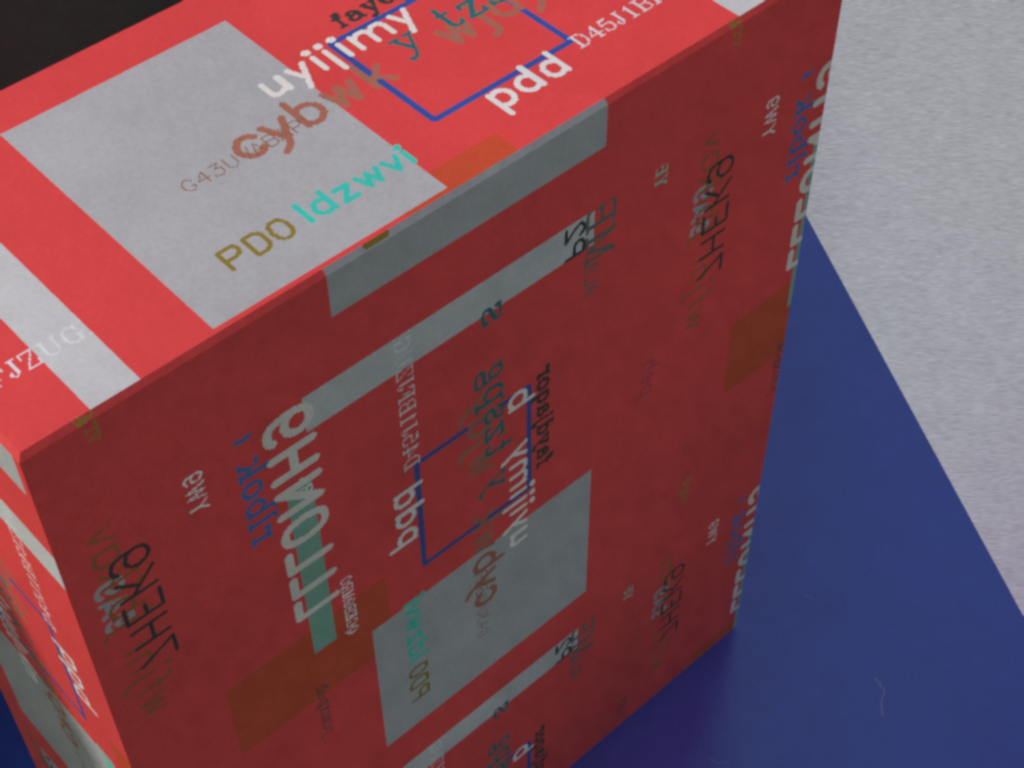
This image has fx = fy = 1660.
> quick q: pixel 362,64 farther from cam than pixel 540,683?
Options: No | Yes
No
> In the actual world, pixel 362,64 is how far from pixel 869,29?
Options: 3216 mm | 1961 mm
1961 mm
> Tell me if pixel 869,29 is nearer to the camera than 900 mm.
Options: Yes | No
No
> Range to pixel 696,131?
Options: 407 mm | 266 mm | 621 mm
266 mm
